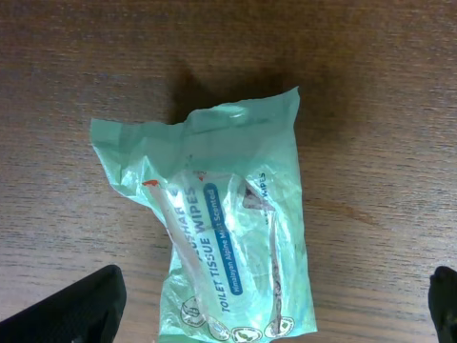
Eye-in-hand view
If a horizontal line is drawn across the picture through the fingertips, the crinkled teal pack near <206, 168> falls above it.
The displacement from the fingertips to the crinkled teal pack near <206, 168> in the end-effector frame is 0.8 in to the left, 1.2 in up and 0.6 in forward.
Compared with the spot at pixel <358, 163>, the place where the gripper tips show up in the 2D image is lower.
